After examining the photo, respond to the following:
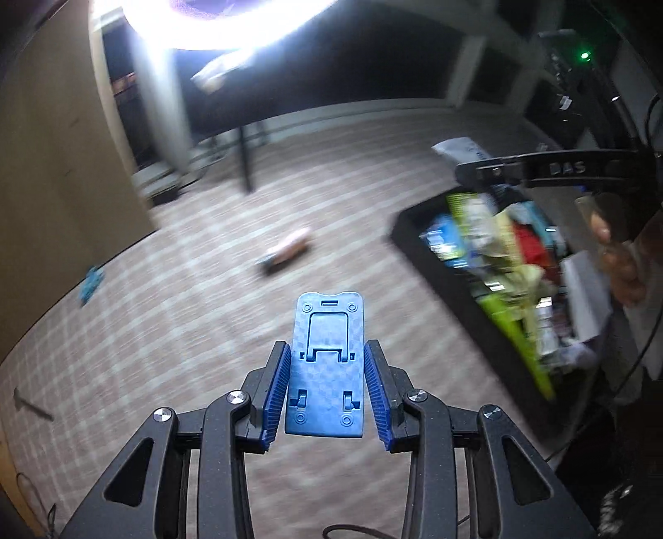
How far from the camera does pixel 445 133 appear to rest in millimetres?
499

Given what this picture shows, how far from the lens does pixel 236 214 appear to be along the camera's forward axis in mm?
313

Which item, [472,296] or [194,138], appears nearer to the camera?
[472,296]

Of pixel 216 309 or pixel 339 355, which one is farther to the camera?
pixel 216 309

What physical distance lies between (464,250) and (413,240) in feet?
0.23

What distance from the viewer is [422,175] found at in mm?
392

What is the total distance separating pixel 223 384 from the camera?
0.700ft

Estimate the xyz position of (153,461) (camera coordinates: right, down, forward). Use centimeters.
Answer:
(-4.8, 5.0, 4.4)

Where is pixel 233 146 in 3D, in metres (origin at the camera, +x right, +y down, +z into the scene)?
(-0.168, -0.235, 0.389)

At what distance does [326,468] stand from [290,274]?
7.99 inches

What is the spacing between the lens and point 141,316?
0.765ft

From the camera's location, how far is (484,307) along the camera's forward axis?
0.23 metres

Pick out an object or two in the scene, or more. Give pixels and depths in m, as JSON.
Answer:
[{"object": "pink-and-white checked tablecloth", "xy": [166, 332], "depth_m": 0.230}]

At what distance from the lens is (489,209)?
0.857ft

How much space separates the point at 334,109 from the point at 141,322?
0.52m

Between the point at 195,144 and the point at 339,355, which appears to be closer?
the point at 339,355

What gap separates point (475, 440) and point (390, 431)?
32mm

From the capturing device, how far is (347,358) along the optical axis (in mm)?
122
